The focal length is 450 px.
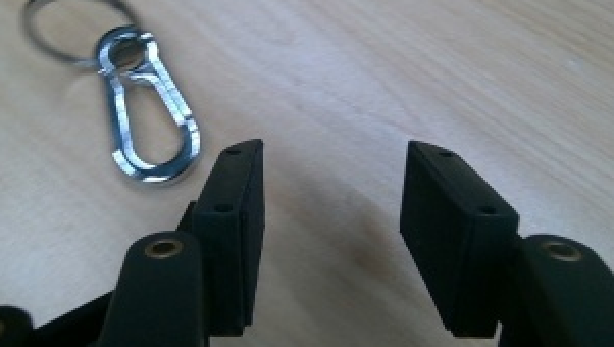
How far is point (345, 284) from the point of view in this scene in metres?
0.12

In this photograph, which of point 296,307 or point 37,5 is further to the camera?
point 37,5

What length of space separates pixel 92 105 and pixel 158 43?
2.6 cm

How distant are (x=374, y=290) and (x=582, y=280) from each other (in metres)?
0.06

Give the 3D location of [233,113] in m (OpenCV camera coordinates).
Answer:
(-0.021, -0.017, 0.127)

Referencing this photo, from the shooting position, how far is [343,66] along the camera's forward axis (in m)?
0.13

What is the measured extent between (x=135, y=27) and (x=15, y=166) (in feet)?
0.17

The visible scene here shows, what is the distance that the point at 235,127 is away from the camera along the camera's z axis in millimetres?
126

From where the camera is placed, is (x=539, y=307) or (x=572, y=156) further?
(x=572, y=156)

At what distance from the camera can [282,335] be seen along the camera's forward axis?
11.1cm

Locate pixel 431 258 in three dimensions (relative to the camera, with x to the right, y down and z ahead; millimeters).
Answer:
(24, 16, 86)

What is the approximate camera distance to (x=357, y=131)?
0.13 metres

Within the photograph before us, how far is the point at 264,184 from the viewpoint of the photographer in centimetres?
12.1

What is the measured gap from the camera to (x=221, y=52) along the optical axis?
5.20 inches

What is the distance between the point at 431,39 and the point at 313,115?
0.04 m

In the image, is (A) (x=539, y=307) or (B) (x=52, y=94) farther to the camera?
(B) (x=52, y=94)

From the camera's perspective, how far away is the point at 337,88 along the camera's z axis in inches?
5.14

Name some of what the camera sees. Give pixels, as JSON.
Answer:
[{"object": "key ring", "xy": [141, 109]}]
